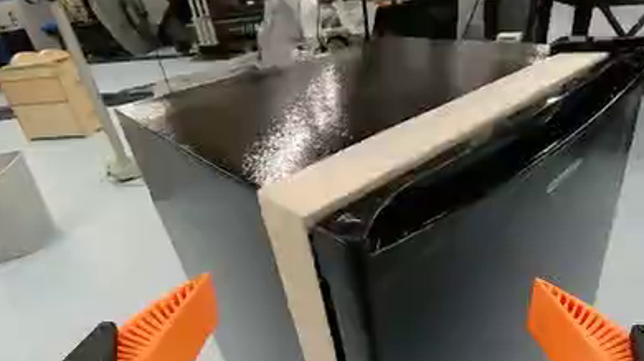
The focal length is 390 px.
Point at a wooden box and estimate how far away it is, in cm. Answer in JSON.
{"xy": [40, 83], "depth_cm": 281.3}
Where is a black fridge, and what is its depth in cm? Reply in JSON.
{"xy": [374, 198], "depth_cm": 22.6}
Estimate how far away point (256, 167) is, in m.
0.276
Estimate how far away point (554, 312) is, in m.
0.160
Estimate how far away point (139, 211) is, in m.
1.988
